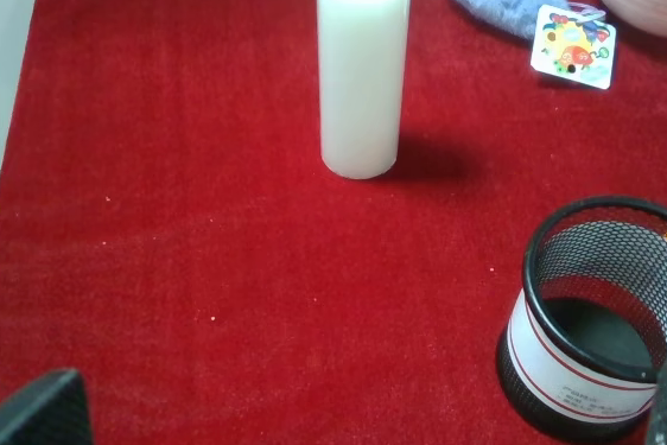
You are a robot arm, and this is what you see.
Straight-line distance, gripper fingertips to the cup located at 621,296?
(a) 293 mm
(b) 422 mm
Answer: a
